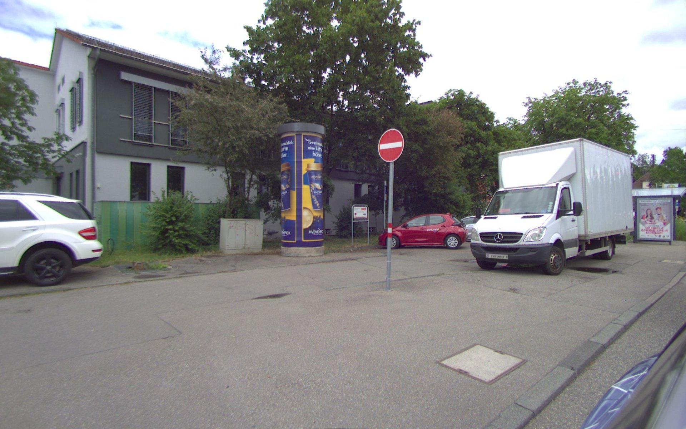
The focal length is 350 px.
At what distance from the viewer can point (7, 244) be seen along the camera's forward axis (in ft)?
21.9

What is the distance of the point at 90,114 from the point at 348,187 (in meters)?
15.1

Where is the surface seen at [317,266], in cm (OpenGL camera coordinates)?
(-56, -147, -975)

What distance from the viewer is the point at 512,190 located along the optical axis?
9847mm

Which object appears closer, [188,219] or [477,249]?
[477,249]

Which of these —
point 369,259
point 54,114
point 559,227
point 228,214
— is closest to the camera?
point 559,227

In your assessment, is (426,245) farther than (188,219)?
Yes

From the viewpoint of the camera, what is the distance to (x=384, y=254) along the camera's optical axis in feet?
38.3

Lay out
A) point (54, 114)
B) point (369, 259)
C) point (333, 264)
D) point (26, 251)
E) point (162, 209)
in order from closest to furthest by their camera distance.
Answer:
point (26, 251), point (333, 264), point (369, 259), point (162, 209), point (54, 114)

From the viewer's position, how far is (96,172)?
1420cm

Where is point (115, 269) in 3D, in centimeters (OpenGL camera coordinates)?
(-547, -139, -871)

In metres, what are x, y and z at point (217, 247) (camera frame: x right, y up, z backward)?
(-4.35, -1.30, -12.77)

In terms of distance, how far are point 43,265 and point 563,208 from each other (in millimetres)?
11437

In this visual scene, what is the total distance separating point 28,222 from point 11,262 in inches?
30.6

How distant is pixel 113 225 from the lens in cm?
1226

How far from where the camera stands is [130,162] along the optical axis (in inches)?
593

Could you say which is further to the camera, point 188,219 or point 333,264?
point 188,219

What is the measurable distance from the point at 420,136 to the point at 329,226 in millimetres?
8149

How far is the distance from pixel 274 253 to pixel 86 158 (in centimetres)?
866

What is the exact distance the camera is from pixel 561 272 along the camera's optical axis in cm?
845

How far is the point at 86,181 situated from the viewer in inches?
551

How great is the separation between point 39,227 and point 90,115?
29.7 feet

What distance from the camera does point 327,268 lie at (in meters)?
9.31
